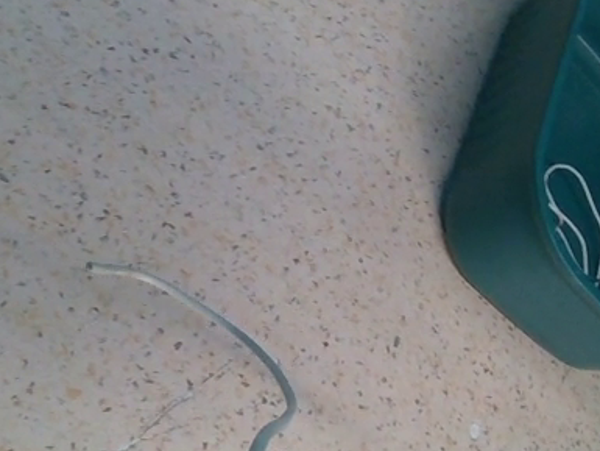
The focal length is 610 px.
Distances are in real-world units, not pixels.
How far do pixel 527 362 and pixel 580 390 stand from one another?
0.047 meters

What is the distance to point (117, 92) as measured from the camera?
0.239m

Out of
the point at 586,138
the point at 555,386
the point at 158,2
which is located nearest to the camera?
the point at 158,2

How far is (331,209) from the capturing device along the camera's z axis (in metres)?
0.286

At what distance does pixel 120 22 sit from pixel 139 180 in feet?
0.220

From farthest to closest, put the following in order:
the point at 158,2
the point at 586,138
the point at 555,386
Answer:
the point at 586,138 > the point at 555,386 > the point at 158,2

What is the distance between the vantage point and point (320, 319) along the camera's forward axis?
0.266 meters

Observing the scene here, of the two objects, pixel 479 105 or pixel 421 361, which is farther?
pixel 479 105

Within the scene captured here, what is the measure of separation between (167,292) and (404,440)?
13.0 centimetres

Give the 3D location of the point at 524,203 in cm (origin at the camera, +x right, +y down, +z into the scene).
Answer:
(9.4, -0.9, 27.1)

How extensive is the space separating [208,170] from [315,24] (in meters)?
0.106

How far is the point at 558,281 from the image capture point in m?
0.277

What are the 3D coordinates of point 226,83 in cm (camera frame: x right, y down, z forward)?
(-3.3, -6.2, 27.0)

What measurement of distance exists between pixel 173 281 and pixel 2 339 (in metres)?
0.067

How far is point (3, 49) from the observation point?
0.216 m

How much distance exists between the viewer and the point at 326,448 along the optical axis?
250 mm

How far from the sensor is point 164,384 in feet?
0.711

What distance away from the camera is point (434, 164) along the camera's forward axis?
1.100 ft

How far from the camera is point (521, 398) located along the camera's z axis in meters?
0.327

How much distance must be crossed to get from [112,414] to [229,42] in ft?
0.553

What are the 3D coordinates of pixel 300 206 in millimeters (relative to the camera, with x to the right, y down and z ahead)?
(-1, -8, 276)

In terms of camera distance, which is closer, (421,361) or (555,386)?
(421,361)

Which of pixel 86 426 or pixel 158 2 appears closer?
pixel 86 426
